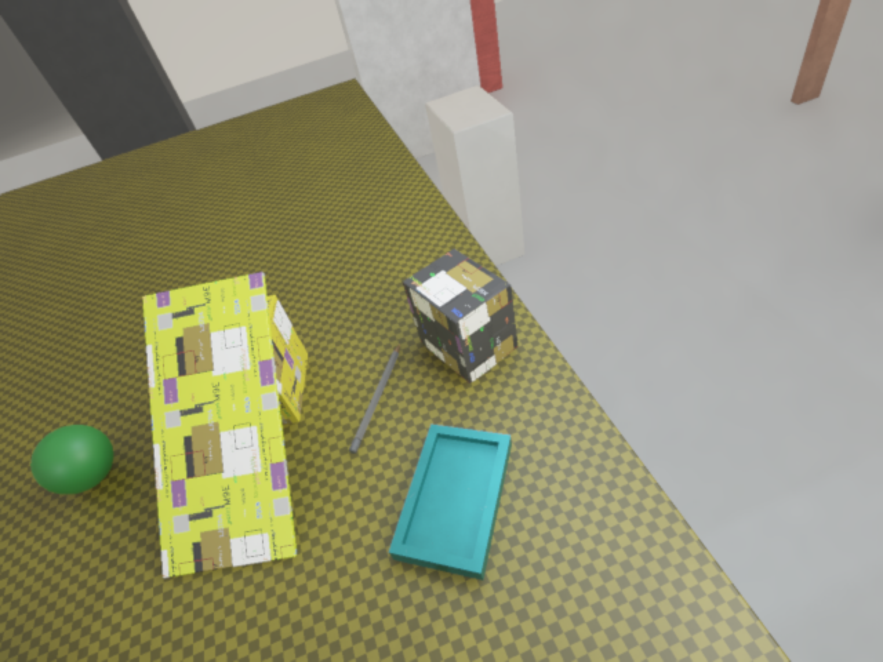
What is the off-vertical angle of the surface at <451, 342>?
about 0 degrees
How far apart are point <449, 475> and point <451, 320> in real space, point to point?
about 13.6 centimetres
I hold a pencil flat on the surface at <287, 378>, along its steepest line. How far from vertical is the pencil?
about 0 degrees
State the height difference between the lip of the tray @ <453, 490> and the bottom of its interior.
about 0.8 centimetres
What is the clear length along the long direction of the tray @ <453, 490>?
about 10.3 centimetres
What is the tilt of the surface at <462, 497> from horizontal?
about 0 degrees
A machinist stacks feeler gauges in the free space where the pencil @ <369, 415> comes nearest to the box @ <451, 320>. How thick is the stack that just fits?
about 2.3 centimetres
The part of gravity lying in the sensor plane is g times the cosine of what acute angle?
about 45 degrees
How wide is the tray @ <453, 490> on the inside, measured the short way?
about 5.8 centimetres
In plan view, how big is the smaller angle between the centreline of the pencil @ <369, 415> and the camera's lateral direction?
about 74 degrees
